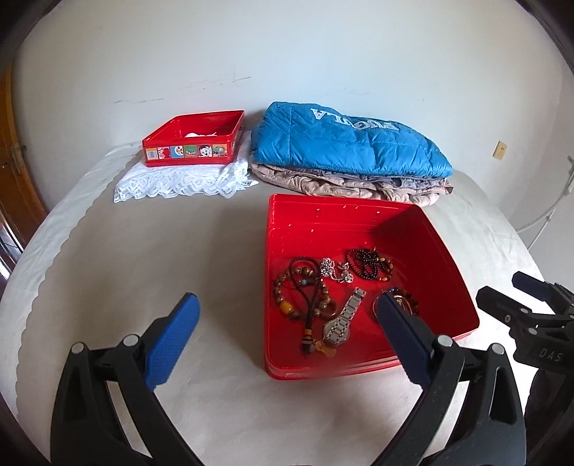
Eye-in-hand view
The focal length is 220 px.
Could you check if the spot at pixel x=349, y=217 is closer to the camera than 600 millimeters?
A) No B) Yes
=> B
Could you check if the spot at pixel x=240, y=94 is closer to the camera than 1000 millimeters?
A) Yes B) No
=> A
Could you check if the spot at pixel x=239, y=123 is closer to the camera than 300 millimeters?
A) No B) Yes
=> A
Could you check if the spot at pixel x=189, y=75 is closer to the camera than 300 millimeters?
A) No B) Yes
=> A
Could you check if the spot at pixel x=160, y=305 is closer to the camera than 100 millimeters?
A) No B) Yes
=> A
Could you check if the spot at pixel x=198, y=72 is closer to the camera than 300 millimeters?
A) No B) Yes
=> A
